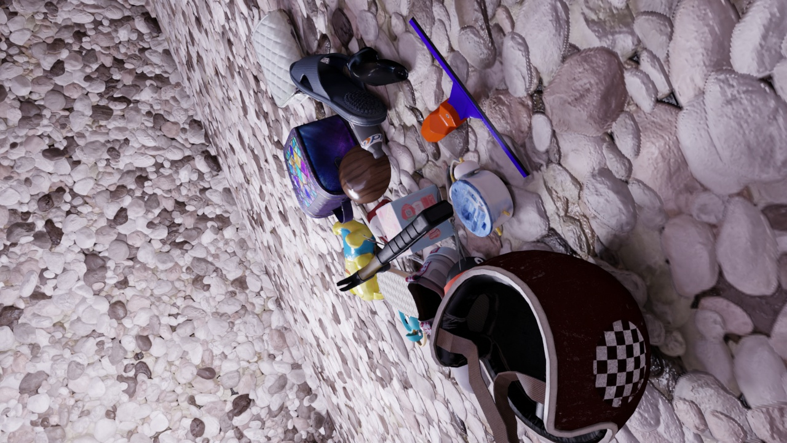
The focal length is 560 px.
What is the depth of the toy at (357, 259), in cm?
133.8
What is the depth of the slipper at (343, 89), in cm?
104.2
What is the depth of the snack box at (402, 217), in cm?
97.5
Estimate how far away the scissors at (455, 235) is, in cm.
89.1
